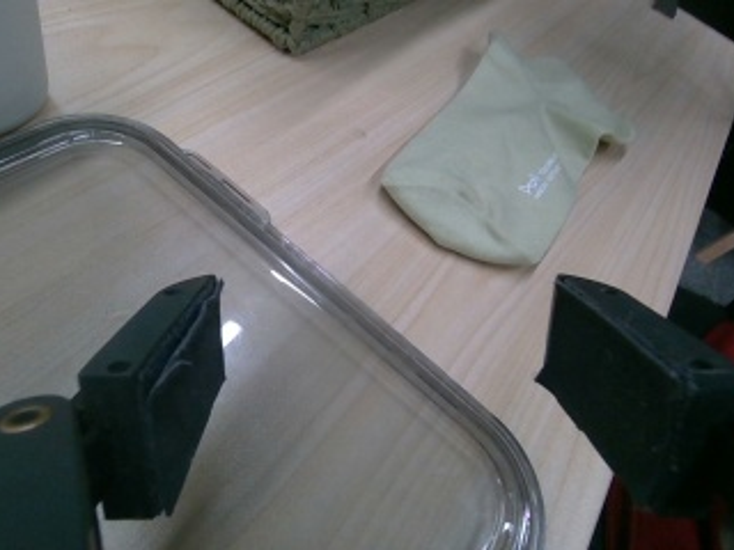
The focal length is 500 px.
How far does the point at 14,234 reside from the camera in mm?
140

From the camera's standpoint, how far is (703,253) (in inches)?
54.43

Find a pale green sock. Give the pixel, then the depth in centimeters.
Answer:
[510,173], 23.0 centimeters

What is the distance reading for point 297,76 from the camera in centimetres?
22.5

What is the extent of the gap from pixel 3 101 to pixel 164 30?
0.289ft

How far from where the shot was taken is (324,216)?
0.186 meters

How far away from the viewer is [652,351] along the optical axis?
0.074 metres

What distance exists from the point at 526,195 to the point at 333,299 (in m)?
0.112

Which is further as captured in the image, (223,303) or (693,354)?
(223,303)

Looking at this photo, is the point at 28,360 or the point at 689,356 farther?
the point at 28,360

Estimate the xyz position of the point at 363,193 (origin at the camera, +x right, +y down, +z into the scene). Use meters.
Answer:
(-0.002, -0.032, 0.199)

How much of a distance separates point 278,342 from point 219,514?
0.164 ft

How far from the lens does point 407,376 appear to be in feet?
0.522

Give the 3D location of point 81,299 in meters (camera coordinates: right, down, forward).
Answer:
(-0.082, 0.007, 0.137)

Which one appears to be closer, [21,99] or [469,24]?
[21,99]

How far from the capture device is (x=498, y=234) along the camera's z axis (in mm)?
205

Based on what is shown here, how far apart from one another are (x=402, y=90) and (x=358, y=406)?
0.164m

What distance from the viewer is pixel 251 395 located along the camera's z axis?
0.457 ft
